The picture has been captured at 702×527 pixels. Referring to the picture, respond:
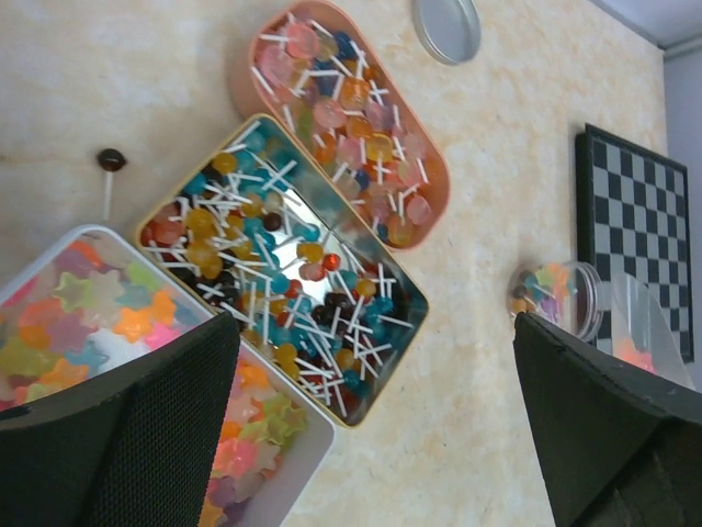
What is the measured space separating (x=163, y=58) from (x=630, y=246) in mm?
593

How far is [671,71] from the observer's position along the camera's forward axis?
784 mm

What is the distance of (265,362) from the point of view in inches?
10.82

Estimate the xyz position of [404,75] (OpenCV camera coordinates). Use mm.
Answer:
(49, -170, 427)

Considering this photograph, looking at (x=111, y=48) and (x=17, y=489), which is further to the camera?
(x=111, y=48)

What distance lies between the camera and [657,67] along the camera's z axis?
74.9 cm

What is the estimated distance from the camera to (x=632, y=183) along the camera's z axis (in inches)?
24.80

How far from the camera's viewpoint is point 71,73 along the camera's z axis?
0.280 metres

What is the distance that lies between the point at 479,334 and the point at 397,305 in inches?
5.26

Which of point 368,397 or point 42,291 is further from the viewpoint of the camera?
point 368,397

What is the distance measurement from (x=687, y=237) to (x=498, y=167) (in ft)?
1.487

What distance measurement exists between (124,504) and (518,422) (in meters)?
0.484

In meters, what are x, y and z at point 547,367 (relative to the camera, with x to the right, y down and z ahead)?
(0.050, 0.026, 0.117)

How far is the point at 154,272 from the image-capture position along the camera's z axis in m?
0.243

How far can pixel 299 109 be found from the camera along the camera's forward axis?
0.319 metres

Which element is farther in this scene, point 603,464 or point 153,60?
point 153,60

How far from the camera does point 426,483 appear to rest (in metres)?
0.419

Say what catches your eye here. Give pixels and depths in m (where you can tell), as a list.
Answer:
- white tray [312, 467]: 0.293 m
- small clear jar [562, 302]
